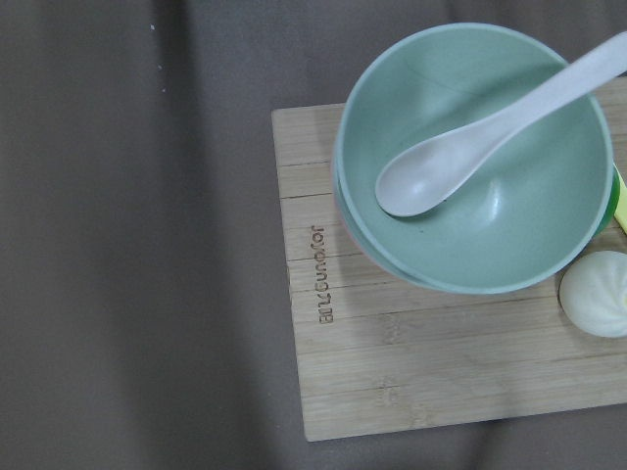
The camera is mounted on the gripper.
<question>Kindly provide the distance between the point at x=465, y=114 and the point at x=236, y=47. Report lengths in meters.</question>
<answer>0.17 meters or so.</answer>
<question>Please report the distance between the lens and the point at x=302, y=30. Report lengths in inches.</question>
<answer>Close to 13 inches.</answer>
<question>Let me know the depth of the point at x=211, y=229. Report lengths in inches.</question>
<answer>Around 13 inches.</answer>
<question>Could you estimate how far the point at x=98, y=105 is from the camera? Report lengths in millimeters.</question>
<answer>331 millimeters, roughly.</answer>
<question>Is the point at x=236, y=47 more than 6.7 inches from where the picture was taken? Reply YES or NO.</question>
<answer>YES</answer>
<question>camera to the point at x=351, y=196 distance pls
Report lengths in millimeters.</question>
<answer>That's 218 millimeters.</answer>
